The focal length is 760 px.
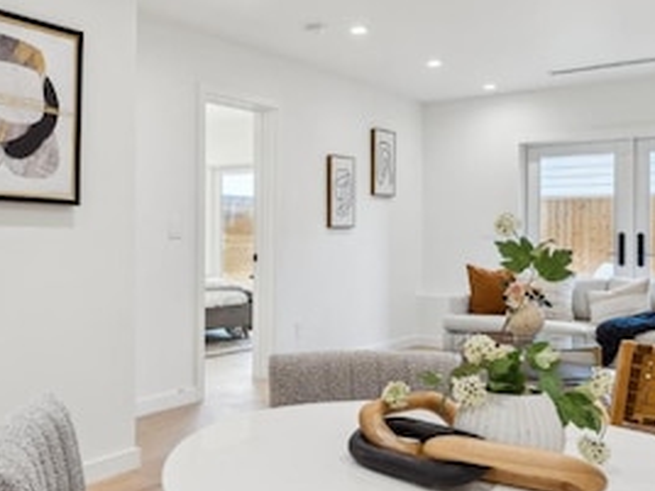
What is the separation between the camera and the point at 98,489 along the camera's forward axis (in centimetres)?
312

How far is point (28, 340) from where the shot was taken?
290 cm

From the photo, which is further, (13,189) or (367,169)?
(367,169)

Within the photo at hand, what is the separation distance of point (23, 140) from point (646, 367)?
8.24 feet

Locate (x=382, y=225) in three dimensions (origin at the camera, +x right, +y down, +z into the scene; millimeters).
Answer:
(457, -180, 7242)

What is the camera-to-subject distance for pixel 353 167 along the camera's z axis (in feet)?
21.8

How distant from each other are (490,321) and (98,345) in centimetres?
378

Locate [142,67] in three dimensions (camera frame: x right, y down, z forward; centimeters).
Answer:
(-112, -108, 448)

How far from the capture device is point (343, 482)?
1.27 m

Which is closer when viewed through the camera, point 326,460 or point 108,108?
point 326,460

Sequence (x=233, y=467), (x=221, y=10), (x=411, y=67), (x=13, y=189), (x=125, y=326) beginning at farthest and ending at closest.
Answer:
(x=411, y=67), (x=221, y=10), (x=125, y=326), (x=13, y=189), (x=233, y=467)

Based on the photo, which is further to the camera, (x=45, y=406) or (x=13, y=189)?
(x=13, y=189)

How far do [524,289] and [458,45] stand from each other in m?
4.31

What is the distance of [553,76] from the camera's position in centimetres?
681

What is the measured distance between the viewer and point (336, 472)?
132 centimetres

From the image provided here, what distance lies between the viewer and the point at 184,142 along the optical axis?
4772 mm

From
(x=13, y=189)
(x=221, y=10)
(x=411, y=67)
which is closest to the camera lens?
(x=13, y=189)

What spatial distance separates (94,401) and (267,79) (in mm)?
3088

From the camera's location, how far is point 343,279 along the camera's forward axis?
660 cm

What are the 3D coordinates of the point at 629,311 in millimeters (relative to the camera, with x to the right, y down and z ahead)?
(2175, 491, 6228)

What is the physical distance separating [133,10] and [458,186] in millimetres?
4875

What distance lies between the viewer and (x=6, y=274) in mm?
2808

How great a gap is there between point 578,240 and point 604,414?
6.23 m
